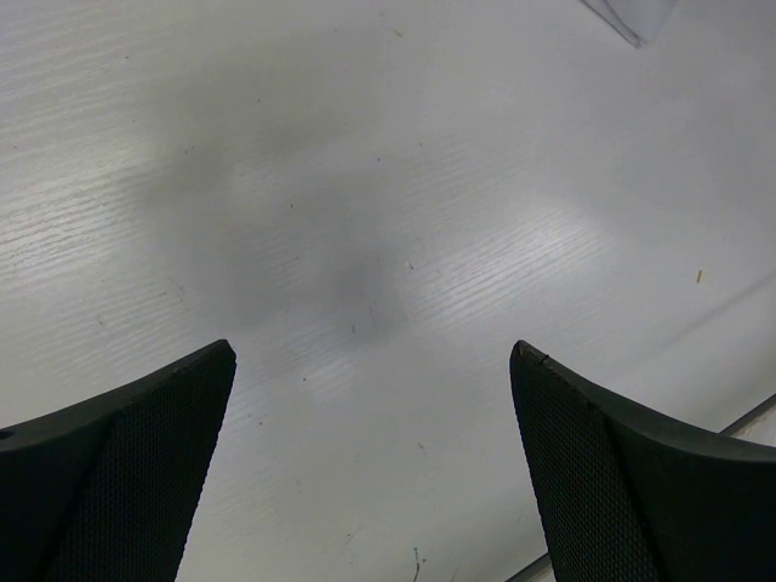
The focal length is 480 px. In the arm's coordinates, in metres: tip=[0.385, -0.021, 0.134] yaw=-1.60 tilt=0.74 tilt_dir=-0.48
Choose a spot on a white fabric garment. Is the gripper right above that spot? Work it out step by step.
White fabric garment: at (637, 18)
Where the gripper would land: (297, 277)
Gap right in the image ≈ 0.221 m
Gap up in the image ≈ 0.154 m
Image right, in the arm's axes = (cos(yaw), sin(yaw)) = (cos(-1.60), sin(-1.60)) = (-0.029, -1.000)
Image up, in the arm's axes = (-sin(yaw), cos(yaw)) = (1.000, -0.029)
Move = gap right × image right + gap up × image up = 0.221 × (-0.029, -1.000) + 0.154 × (1.000, -0.029) = (0.148, -0.225) m
Goal = tip + move = (0.385, -0.021) + (0.148, -0.225) = (0.533, -0.246) m
Length of the move = √(0.148² + (-0.225)²) = 0.269 m
Lined up (within 0.02 m)? 0.269 ≥ 0.02, so no
